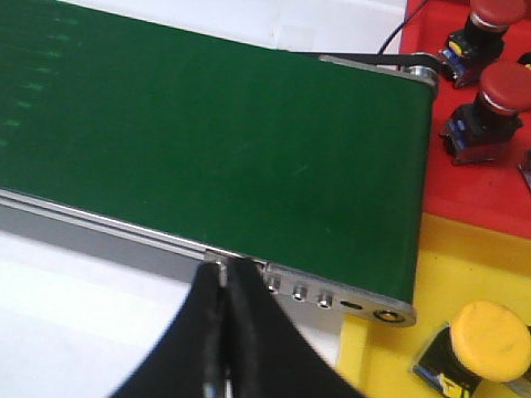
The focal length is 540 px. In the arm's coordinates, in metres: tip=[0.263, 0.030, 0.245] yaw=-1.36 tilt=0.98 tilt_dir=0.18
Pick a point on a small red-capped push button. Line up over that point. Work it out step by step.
Small red-capped push button: at (498, 4)
Where the gripper would land: below the picture
Gap right in the picture ~ 0.197 m
Gap up in the picture ~ 0.269 m
Picture right, in the arm's axes = (cos(yaw), sin(yaw)) = (cos(-1.36), sin(-1.36)) = (0.209, -0.978)
Picture up, in the arm's axes = (-sin(yaw), cos(yaw)) = (0.978, 0.209)
Move = gap right * picture right + gap up * picture up = 0.197 * (0.209, -0.978) + 0.269 * (0.978, 0.209) = (0.304, -0.136) m
New position = tip + move = (0.263, 0.030) + (0.304, -0.136) = (0.567, -0.106) m
Length of the move = sqrt(0.304**2 + (-0.136)**2) = 0.333 m
Lined up already (within 0.02 m)? 0.333 >= 0.02, so no
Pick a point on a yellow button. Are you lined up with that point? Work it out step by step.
Yellow button: at (491, 339)
Where the gripper would land: below the picture
Gap right in the picture ~ 0.129 m
Gap up in the picture ~ 0.039 m
Picture right, in the arm's axes = (cos(yaw), sin(yaw)) = (cos(-1.36), sin(-1.36)) = (0.209, -0.978)
Picture up, in the arm's axes = (-sin(yaw), cos(yaw)) = (0.978, 0.209)
Move = gap right * picture right + gap up * picture up = 0.129 * (0.209, -0.978) + 0.039 * (0.978, 0.209) = (0.065, -0.118) m
New position = tip + move = (0.263, 0.030) + (0.065, -0.118) = (0.328, -0.088) m
Length of the move = sqrt(0.065**2 + (-0.118)**2) = 0.135 m
Lined up (within 0.02 m)? 0.135 >= 0.02, so no
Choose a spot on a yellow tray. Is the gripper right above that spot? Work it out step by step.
Yellow tray: at (469, 262)
Where the gripper would land: below the picture
Gap right in the picture ~ 0.167 m
Gap up in the picture ~ 0.112 m
Picture right, in the arm's axes = (cos(yaw), sin(yaw)) = (cos(-1.36), sin(-1.36)) = (0.209, -0.978)
Picture up, in the arm's axes = (-sin(yaw), cos(yaw)) = (0.978, 0.209)
Move = gap right * picture right + gap up * picture up = 0.167 * (0.209, -0.978) + 0.112 * (0.978, 0.209) = (0.144, -0.140) m
New position = tip + move = (0.263, 0.030) + (0.144, -0.140) = (0.407, -0.110) m
Length of the move = sqrt(0.144**2 + (-0.140)**2) = 0.201 m
Lined up (within 0.02 m)? 0.201 >= 0.02, so no
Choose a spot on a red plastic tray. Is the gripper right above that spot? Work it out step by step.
Red plastic tray: at (486, 195)
Where the gripper would land: below the picture
Gap right in the picture ~ 0.191 m
Gap up in the picture ~ 0.163 m
Picture right, in the arm's axes = (cos(yaw), sin(yaw)) = (cos(-1.36), sin(-1.36)) = (0.209, -0.978)
Picture up, in the arm's axes = (-sin(yaw), cos(yaw)) = (0.978, 0.209)
Move = gap right * picture right + gap up * picture up = 0.191 * (0.209, -0.978) + 0.163 * (0.978, 0.209) = (0.199, -0.153) m
New position = tip + move = (0.263, 0.030) + (0.199, -0.153) = (0.462, -0.123) m
Length of the move = sqrt(0.199**2 + (-0.153)**2) = 0.251 m
Lined up (within 0.02 m)? 0.251 >= 0.02, so no
